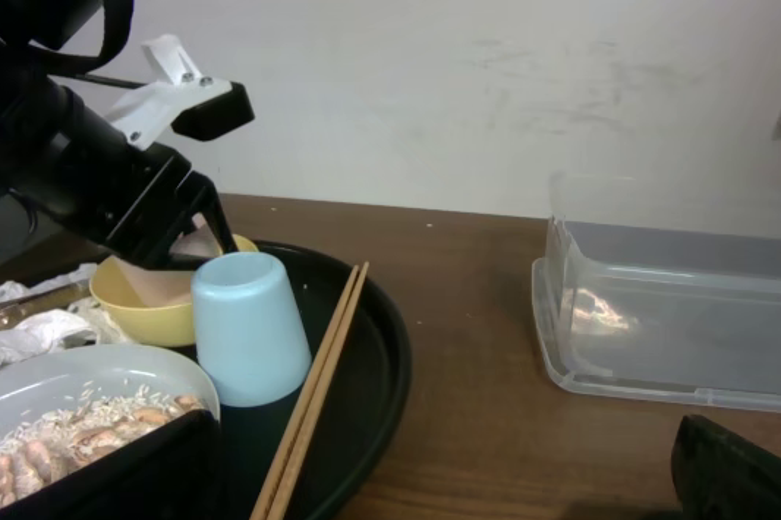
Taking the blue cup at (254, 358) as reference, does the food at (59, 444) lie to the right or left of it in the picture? left
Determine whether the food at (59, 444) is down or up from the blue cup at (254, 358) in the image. down
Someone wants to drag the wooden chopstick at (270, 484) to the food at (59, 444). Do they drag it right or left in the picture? left
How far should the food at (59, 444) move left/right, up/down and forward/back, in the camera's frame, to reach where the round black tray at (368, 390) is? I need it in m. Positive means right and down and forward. [0.168, -0.014, 0.065]
